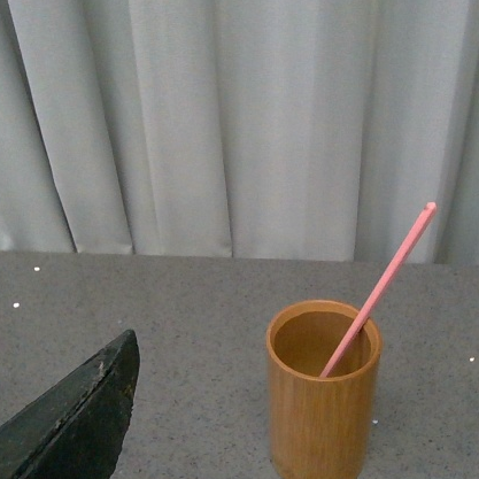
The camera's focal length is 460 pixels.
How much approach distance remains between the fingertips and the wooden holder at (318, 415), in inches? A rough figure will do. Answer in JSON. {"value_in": 5}
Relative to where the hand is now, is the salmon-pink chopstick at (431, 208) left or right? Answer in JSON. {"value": "right"}
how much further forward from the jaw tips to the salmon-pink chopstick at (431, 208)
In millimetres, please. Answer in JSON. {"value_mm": 201}
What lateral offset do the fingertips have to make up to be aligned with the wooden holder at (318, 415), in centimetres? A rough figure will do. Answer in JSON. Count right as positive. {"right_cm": 2}
